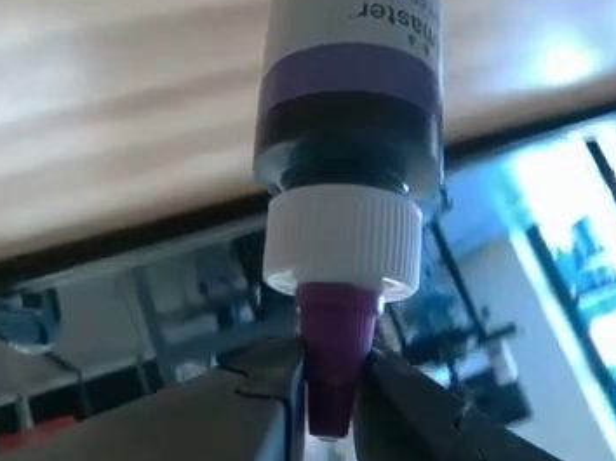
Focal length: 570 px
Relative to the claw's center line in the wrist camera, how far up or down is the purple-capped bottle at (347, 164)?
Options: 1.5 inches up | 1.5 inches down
1.5 inches up
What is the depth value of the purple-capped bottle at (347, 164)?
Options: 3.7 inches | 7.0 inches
3.7 inches
